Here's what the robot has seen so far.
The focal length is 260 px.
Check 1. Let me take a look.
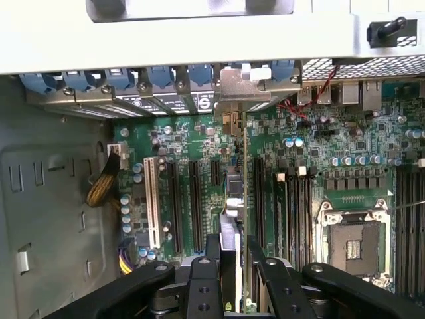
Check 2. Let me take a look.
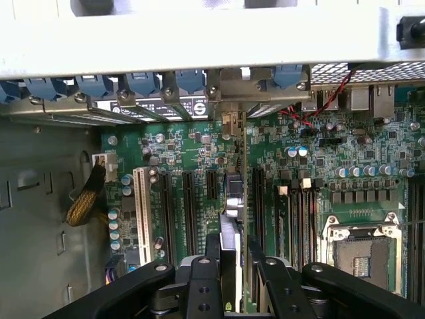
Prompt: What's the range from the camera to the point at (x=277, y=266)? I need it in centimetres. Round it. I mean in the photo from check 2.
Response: ~10 centimetres

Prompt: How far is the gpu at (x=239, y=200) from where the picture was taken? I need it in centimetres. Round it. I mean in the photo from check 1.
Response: ~15 centimetres

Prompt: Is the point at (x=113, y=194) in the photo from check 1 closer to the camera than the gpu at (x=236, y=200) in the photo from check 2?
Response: no

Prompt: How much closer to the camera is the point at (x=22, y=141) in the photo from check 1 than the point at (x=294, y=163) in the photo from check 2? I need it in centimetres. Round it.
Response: 9 centimetres

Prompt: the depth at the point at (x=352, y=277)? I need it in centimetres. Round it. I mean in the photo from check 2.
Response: ~9 centimetres

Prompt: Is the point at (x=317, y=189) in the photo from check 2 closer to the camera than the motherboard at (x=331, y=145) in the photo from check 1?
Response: yes

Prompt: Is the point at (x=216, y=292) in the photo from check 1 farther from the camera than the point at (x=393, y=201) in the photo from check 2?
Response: no

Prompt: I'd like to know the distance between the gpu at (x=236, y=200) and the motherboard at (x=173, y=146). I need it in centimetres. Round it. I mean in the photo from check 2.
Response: ~10 centimetres

